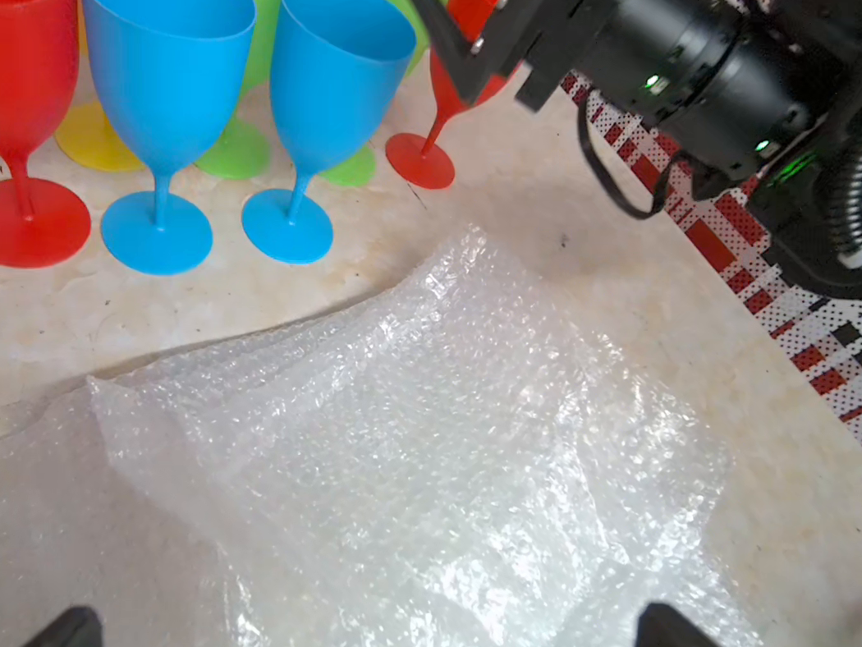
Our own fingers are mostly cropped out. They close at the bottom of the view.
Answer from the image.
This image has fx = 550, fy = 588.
> Along the gripper's pointing direction, how far is the fingertip plane from the spread bubble wrap at (420, 447)?
about 22.4 cm
> I need to line up with the spread bubble wrap at (420, 447). How far sideways?
right 3.7 cm
